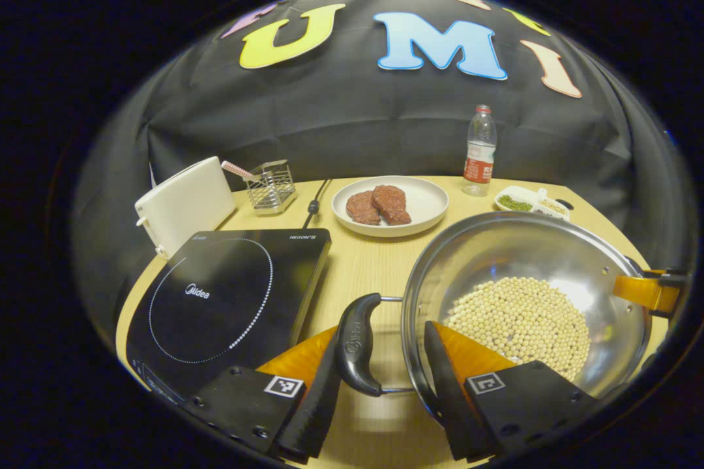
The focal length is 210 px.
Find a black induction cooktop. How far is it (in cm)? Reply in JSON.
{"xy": [220, 313], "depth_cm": 14.6}
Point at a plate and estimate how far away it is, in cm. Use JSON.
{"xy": [425, 196], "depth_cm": 40.5}
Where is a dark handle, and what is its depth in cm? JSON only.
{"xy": [353, 347], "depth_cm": 10.5}
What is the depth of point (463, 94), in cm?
34.7
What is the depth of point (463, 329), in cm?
17.5
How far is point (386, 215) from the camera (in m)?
0.341
